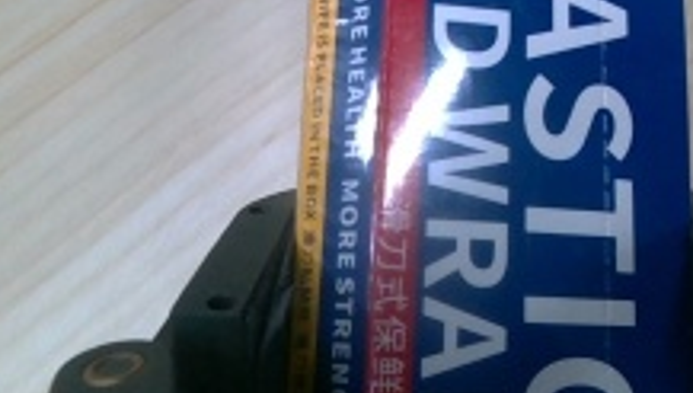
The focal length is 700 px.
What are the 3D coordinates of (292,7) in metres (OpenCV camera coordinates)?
(-0.011, -0.041, 0.154)

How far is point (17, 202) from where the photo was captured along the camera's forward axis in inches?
5.86

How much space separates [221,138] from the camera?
151 mm

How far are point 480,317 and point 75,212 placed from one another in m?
0.099

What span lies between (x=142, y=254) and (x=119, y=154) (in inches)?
0.84

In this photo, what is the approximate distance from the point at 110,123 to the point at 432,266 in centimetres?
9.3

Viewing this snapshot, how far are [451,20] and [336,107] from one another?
1.9cm

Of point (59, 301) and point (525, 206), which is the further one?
point (59, 301)

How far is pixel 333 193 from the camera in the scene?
0.088 metres

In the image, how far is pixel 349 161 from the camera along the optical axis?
3.46 inches

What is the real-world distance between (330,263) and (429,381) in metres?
0.019

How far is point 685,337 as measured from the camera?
0.082 metres

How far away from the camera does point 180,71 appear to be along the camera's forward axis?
0.152 m

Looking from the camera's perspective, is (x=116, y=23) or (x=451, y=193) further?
(x=116, y=23)

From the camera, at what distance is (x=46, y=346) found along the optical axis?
0.480 feet

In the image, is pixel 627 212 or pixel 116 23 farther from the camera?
pixel 116 23

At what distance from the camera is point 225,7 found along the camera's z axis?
154 millimetres

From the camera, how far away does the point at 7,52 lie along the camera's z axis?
0.498 feet

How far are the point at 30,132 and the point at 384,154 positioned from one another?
0.095 metres

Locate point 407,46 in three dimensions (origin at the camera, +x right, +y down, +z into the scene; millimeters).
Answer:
(8, -20, 90)

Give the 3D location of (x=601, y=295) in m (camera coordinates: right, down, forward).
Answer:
(0.032, 0.012, 0.083)
